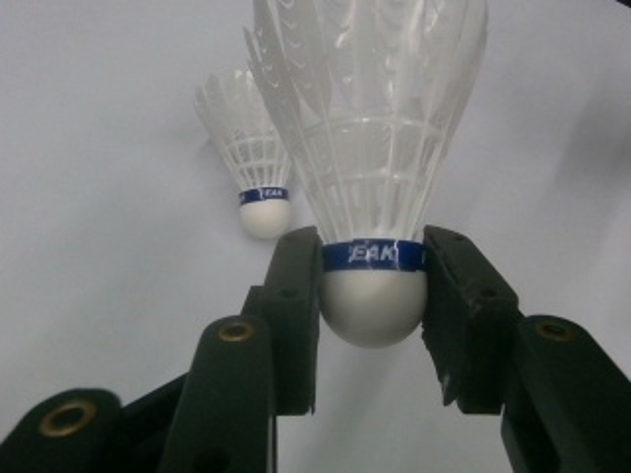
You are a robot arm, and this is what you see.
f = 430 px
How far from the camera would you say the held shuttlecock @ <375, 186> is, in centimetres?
7.6 cm
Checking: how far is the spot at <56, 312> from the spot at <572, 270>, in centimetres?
27.6 cm
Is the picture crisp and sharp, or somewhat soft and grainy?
Somewhat soft and grainy
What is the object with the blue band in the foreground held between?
The two dark gripper jaws
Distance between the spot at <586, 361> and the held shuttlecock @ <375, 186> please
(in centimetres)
4.3 cm
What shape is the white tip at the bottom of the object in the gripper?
Rounded, like a dome
